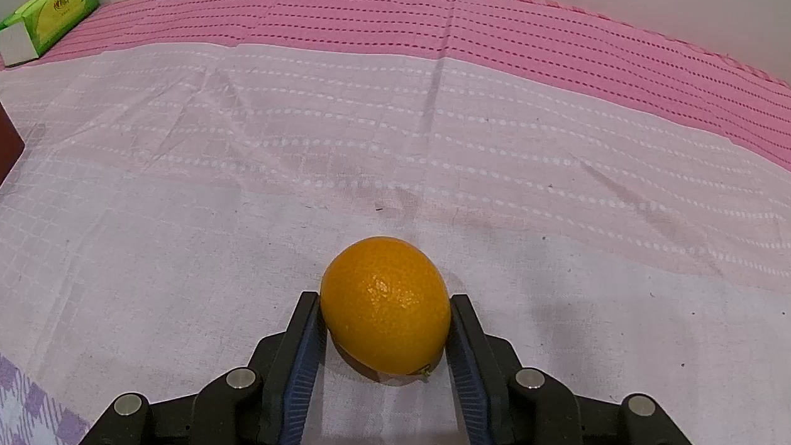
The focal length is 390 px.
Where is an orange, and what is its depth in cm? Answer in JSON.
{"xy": [384, 301], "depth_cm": 9.9}
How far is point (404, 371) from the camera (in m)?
0.100
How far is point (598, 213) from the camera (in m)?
0.152
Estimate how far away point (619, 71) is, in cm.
23.6
